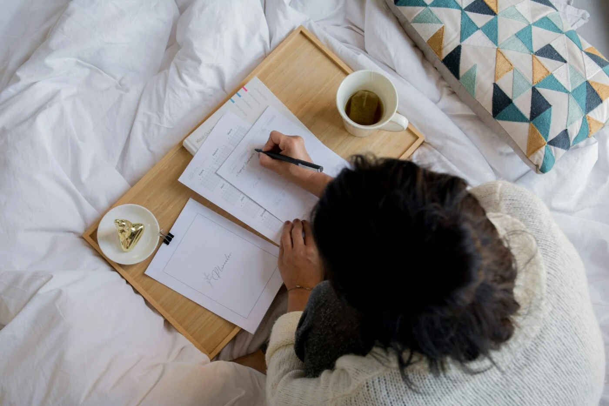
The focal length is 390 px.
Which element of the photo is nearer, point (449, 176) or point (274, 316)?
point (449, 176)

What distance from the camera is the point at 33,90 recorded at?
798 millimetres

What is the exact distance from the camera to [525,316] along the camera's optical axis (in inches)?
17.8

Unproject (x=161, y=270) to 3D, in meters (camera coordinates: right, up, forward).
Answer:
(-0.28, -0.13, 0.76)

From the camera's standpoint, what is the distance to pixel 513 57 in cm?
81

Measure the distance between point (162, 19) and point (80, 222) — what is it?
1.65 feet

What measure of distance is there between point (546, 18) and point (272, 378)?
3.02 feet

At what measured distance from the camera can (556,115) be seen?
0.79 m

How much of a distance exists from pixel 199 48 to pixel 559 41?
2.52 feet

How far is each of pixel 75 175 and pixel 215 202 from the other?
0.97 ft

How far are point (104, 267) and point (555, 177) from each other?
1.00m

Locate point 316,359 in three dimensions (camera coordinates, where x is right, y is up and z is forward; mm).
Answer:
(18, -241, 593)

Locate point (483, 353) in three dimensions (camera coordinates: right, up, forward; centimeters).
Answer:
(18, -15, 40)

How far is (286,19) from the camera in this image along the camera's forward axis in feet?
2.83

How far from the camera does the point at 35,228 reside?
0.74m

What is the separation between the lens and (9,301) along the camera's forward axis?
690 millimetres

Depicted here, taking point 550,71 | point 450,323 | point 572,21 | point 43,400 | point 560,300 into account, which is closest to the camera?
point 450,323

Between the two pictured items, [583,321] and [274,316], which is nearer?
[583,321]

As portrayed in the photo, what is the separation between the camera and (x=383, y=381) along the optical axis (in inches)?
18.1

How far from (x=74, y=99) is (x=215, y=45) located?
1.06ft

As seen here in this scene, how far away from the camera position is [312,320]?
599mm

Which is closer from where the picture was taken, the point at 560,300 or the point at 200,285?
the point at 560,300

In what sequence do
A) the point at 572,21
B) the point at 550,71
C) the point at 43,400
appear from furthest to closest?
the point at 572,21, the point at 550,71, the point at 43,400
